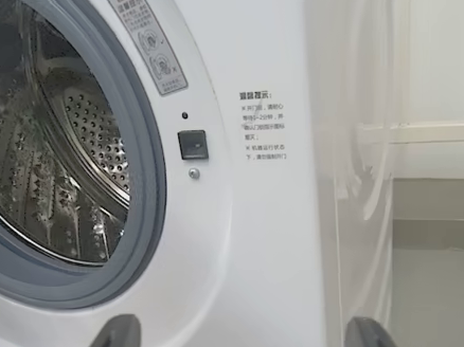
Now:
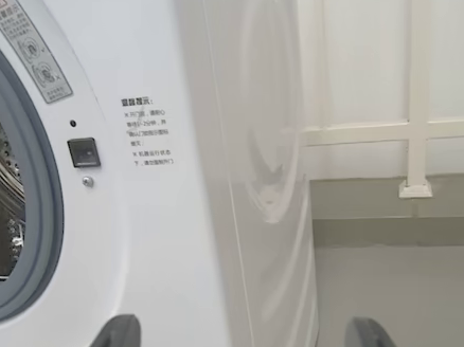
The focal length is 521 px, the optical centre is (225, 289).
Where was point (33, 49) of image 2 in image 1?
[152, 41]
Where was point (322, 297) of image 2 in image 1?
[394, 299]
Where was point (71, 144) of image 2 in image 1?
[181, 136]
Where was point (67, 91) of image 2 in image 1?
[182, 83]
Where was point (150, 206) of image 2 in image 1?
[258, 200]
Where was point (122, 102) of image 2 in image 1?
[240, 95]
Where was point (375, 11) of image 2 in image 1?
out of view
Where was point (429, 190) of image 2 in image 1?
out of view
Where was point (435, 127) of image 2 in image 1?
out of view
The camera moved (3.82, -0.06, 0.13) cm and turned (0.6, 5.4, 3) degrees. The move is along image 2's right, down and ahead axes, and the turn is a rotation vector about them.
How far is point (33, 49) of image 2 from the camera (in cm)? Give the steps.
Match in image 1: (152, 41)
Lens distortion: small
With the camera's turn undone = (152, 41) rotated by (-0.6, -5.4, -3) degrees = (89, 49)
Parallax in x = 89 - 33 = 56 px
Pixels from centre = 89 - 225 = -136 px
Depth = (focal length · move right - pixels from centre · move ahead) / parallax = (521 · 3.82 - (-136) · 0.13) / 56 = (1990.22 - (-17.68)) / 56 = 2007.9 / 56 = 35.9 cm
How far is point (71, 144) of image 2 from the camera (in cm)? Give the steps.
Match in image 1: (181, 136)
Lens distortion: small
With the camera's turn undone = (181, 136) rotated by (-0.6, -5.4, -3) degrees = (123, 144)
Parallax in x = 123 - 71 = 52 px
Pixels from centre = 123 - 225 = -102 px
Depth = (focal length · move right - pixels from centre · move ahead) / parallax = (521 · 3.82 - (-102) · 0.13) / 52 = (1990.22 - (-13.26)) / 52 = 2003.48 / 52 = 38.5 cm
